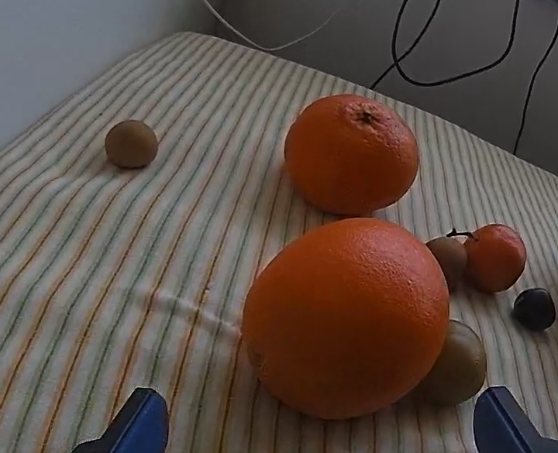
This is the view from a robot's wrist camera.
(1) If you stretched a string from the spot at pixel x=361, y=331 straight to the spot at pixel x=222, y=31, how long would it be, in mm?
Solution: 509 millimetres
(2) Could you tell me how far apart the spot at pixel x=207, y=438 and the spot at pixel x=458, y=440 really are, in mm?
Solution: Around 96 millimetres, point to point.
(3) Compute the depth of the spot at pixel x=243, y=369 in camera coordinates. Give it in mm.
Solution: Estimated at 164 millimetres.
